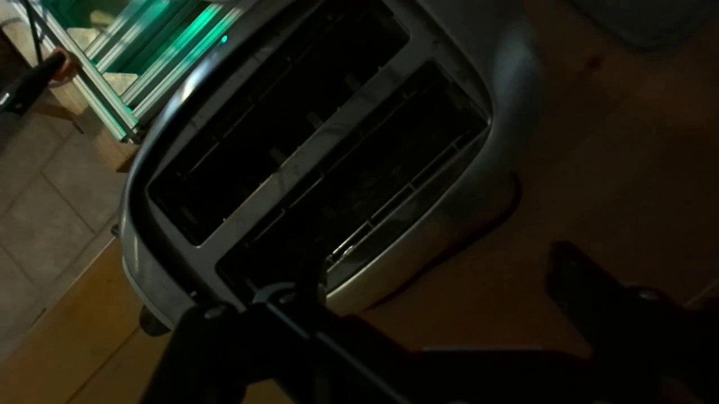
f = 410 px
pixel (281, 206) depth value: 0.202 m
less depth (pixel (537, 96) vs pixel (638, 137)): pixel (537, 96)
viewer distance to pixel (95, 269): 0.415 m
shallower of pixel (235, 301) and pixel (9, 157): pixel (235, 301)
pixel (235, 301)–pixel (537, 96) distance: 0.166 m
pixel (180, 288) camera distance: 0.196 m
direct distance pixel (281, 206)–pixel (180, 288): 0.061 m
